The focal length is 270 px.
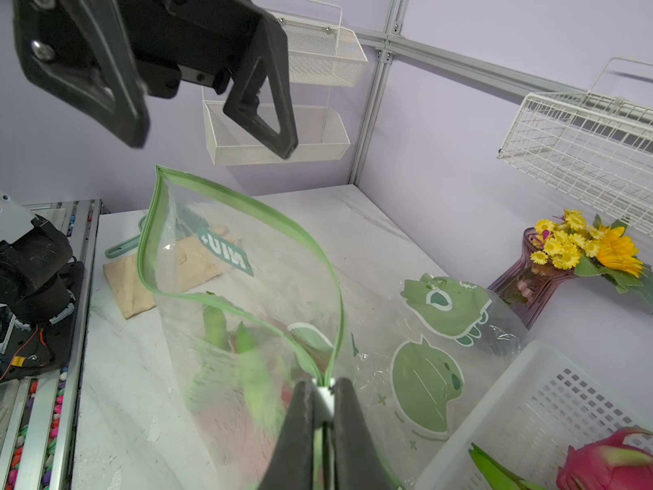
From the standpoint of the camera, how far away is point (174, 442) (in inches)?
13.43

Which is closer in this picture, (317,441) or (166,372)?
(317,441)

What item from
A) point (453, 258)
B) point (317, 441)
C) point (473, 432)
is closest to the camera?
point (317, 441)

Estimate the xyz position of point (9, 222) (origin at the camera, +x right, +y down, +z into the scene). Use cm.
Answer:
(-38.4, -2.5, 32.2)

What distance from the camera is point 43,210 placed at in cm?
59.0

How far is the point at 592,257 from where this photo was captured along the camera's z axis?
0.377 metres

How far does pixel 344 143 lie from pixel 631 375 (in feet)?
2.136

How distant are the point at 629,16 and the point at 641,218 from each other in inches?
10.10

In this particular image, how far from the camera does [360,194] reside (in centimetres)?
90.6

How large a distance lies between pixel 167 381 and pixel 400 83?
808 millimetres

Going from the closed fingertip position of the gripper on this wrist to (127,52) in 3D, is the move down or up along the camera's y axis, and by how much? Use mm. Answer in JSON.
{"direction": "up", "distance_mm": 116}

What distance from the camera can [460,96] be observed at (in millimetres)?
602

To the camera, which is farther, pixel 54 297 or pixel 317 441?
pixel 54 297

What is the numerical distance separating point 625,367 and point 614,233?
0.218 metres

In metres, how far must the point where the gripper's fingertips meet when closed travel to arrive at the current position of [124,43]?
0.140

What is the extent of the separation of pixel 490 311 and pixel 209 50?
0.505 metres

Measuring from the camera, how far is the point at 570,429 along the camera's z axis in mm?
421

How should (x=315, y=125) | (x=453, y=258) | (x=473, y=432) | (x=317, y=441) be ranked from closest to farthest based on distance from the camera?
(x=317, y=441) → (x=473, y=432) → (x=453, y=258) → (x=315, y=125)

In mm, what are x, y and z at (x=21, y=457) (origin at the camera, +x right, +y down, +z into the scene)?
(-347, 225, 308)

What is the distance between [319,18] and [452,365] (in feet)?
2.341

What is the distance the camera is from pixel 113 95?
10.2cm

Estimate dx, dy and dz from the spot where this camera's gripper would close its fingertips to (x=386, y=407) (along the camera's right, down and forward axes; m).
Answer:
(0.079, 0.146, 0.264)

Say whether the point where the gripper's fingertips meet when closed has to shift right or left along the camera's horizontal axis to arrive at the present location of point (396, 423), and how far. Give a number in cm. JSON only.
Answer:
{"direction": "right", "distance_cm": 9.0}

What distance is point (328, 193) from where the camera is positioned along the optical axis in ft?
2.860

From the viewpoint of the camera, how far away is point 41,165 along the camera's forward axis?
0.565m

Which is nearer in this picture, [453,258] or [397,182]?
[453,258]

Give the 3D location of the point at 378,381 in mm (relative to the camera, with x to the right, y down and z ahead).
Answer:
(69, 170, 373)
